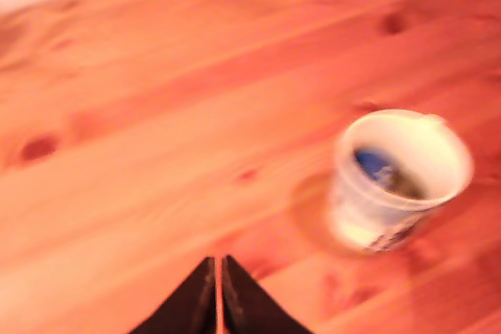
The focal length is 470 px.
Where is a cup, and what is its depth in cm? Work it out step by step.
Location: (373, 219)
Opposite edges: (346, 129), (425, 218)
Apparent size = sqrt((425 - 346)^2 + (218 - 129)^2) = 119 px
True size ≈ 7.8 cm
Distance from the camera = focal length * true size / apparent size = 470 * 7.8 / 119 = 30.8 cm
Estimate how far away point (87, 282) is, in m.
0.347
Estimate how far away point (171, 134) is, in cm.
43.2
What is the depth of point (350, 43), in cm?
51.0
